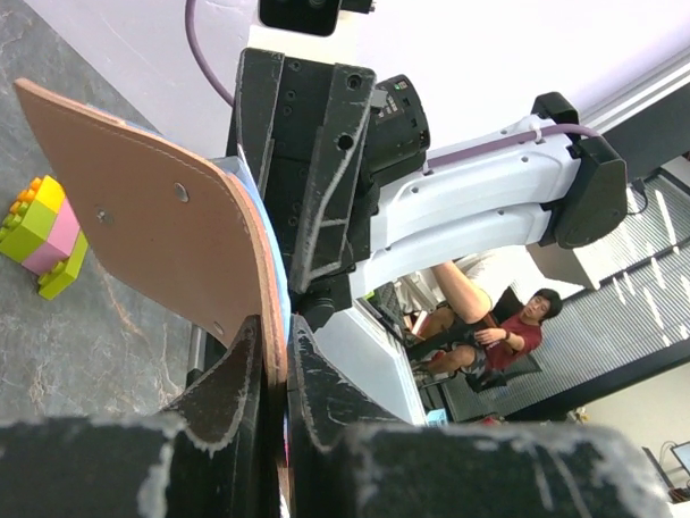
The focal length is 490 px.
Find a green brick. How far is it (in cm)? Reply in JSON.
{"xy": [25, 231], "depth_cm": 32.9}
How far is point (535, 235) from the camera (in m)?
0.458
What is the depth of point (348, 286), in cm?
44.9
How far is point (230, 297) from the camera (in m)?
0.159
